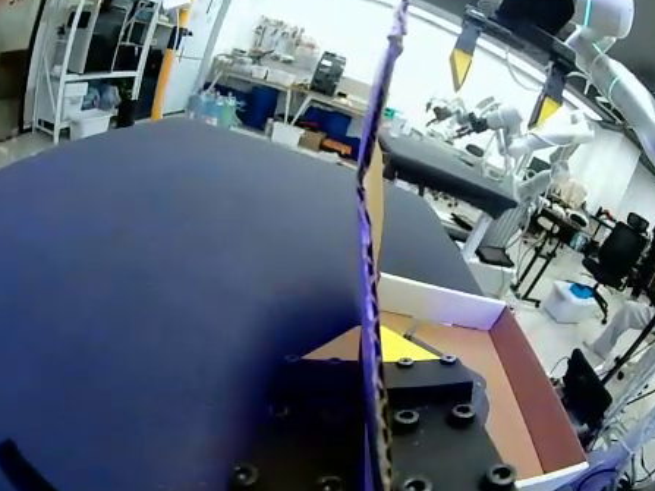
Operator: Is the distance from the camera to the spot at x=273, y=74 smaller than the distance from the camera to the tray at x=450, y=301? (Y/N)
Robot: N
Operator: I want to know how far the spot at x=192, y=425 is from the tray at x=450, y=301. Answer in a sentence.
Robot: Measured point to point, the spot at x=192, y=425 and the tray at x=450, y=301 are 23.6 centimeters apart.
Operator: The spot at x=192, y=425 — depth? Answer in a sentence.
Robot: The picture puts the spot at x=192, y=425 at a depth of 13.9 centimeters.
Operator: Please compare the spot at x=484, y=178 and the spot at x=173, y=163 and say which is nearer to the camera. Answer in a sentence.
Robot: Of the spot at x=484, y=178 and the spot at x=173, y=163, the one in front from the camera's view is the spot at x=173, y=163.
